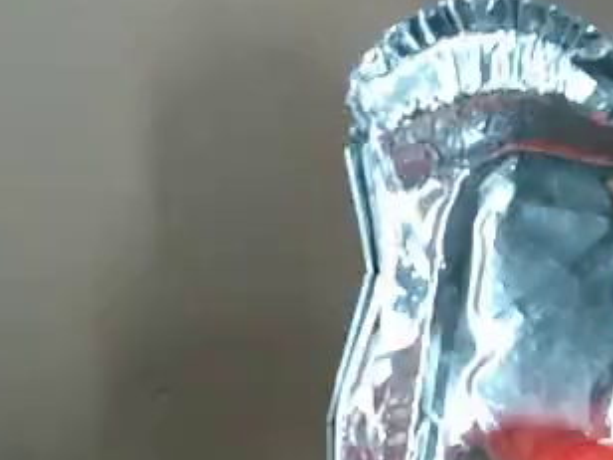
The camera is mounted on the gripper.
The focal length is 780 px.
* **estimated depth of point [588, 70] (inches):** 5.4
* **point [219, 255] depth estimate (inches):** 6.9
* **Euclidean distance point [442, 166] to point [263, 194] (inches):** 2.0
